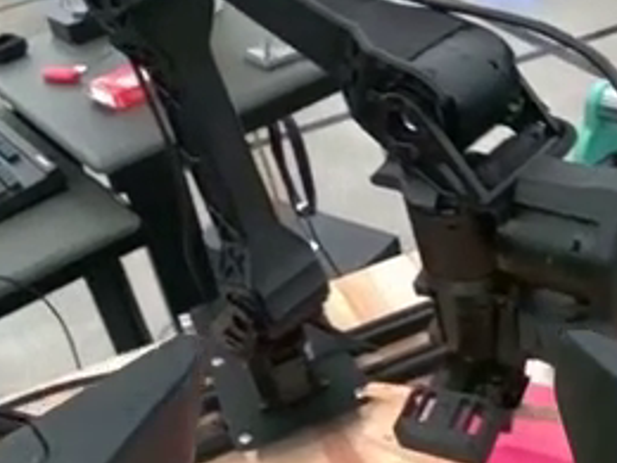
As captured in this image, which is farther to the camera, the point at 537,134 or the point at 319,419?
the point at 319,419

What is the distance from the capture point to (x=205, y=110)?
1.813 feet

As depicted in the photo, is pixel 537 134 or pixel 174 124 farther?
pixel 174 124

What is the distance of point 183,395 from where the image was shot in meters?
0.092

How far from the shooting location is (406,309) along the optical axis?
763 millimetres

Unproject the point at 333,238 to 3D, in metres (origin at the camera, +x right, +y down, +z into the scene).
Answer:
(0.066, 0.019, 2.036)

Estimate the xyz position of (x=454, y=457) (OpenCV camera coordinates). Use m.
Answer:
(0.081, 0.125, 0.425)

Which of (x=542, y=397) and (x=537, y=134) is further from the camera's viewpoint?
(x=542, y=397)

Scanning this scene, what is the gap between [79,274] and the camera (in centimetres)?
89.6

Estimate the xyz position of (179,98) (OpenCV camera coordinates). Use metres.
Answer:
(-0.091, -0.094, 0.545)

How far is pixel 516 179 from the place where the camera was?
375 mm

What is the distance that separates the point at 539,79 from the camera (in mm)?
3137

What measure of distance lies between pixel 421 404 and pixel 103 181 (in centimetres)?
66.1

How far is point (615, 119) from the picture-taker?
55.2 centimetres

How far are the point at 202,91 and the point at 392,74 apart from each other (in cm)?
20.8

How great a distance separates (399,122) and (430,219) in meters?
0.057

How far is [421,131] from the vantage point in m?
0.376

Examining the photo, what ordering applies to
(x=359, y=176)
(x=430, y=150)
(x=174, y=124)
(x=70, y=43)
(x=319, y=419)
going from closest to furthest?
(x=430, y=150) < (x=174, y=124) < (x=319, y=419) < (x=70, y=43) < (x=359, y=176)

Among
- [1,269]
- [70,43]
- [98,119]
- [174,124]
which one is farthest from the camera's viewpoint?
[70,43]

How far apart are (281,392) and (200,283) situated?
0.372 meters

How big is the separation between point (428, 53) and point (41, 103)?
830 millimetres

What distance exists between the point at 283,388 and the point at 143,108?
47.7cm

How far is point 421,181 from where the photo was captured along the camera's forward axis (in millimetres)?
400
